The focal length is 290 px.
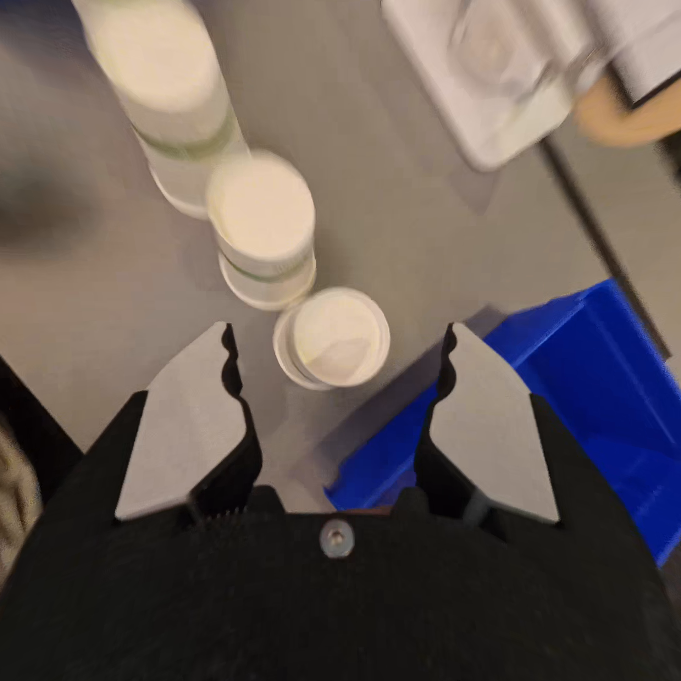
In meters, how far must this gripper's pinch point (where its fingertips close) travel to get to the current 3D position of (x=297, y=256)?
0.069

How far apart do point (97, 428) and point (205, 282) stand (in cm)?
15.7

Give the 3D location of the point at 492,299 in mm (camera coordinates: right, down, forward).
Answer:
(177, -48, 333)

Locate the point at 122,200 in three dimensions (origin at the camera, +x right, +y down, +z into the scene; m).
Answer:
(-0.194, -0.125, 0.255)

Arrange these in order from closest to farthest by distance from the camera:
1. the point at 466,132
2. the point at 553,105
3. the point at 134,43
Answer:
1. the point at 134,43
2. the point at 466,132
3. the point at 553,105

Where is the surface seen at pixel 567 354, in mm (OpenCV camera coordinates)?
(241, 15, 304)

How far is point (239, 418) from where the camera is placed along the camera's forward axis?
76 millimetres

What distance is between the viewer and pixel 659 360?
0.808 ft

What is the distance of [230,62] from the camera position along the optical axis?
27.5 centimetres

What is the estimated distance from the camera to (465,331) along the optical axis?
11.5 cm

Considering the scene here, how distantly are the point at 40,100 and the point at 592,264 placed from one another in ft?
1.961

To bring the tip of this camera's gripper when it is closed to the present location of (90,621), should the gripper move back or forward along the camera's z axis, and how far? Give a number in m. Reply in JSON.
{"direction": "back", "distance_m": 0.102}

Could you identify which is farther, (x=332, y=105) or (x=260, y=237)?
(x=332, y=105)

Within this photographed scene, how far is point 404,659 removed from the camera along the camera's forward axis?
0.038 m

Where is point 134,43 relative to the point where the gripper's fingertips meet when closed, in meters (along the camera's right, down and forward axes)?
(-0.115, -0.157, 0.017)

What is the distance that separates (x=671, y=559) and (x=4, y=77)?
241.5 cm

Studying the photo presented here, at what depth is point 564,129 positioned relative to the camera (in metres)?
0.359

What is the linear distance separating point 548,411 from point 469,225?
1.003 ft

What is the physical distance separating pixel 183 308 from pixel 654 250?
591mm

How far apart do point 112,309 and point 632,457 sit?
0.536 meters

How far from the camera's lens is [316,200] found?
292 millimetres

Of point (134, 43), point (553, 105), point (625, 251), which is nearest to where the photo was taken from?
point (134, 43)

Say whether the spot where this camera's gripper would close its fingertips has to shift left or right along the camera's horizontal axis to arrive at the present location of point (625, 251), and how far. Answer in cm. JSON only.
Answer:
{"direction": "right", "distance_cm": 37.6}

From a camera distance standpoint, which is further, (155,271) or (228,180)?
(155,271)

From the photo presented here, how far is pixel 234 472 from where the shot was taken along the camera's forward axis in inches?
2.60

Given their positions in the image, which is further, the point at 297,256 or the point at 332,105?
the point at 332,105

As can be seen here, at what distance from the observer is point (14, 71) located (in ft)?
0.782
